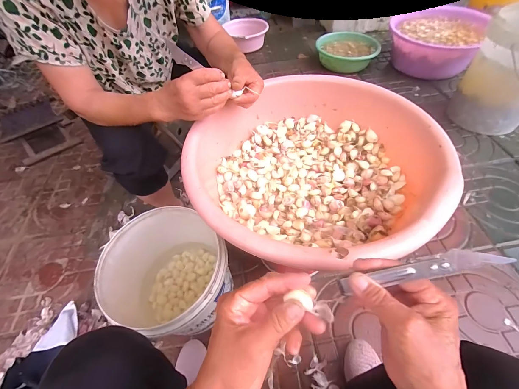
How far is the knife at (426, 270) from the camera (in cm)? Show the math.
Edge pixels: (341, 293), (514, 259)
Real span across the view ≈ 15.7 cm
Apparent span = sqrt((514 - 341)^2 + (293 - 259)^2) = 176 px
Focal length ≈ 240 px
Depth = focal length * real span / apparent span = 240 * 15.7 / 176 = 21.4 cm
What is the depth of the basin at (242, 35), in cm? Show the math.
Edge pixels: (222, 26), (269, 26)
Real span across the view ≈ 28.8 cm
Apparent span = 269 - 222 = 47 px
Depth = focal length * real span / apparent span = 240 * 28.8 / 47 = 147.1 cm
